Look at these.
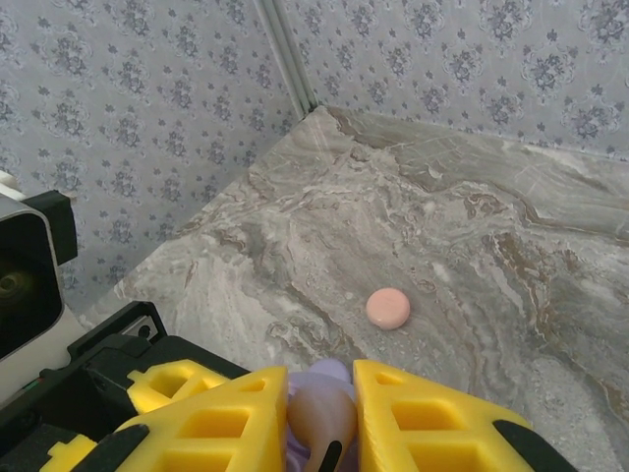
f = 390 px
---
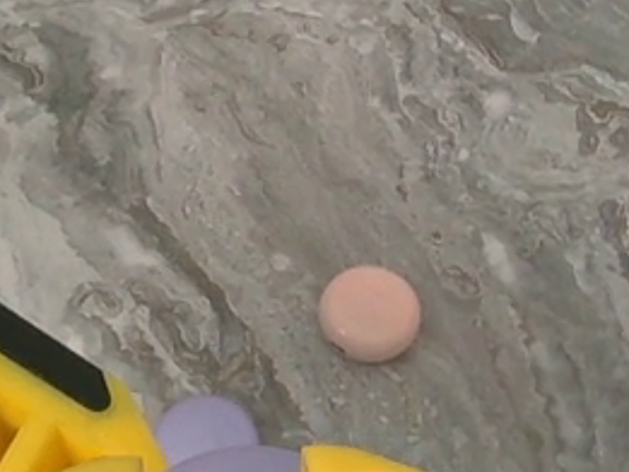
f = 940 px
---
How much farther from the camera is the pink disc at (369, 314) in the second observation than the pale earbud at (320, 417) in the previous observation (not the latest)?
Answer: 37.8 cm.
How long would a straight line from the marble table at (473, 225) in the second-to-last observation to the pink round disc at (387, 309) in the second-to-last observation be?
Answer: 16.7 cm.
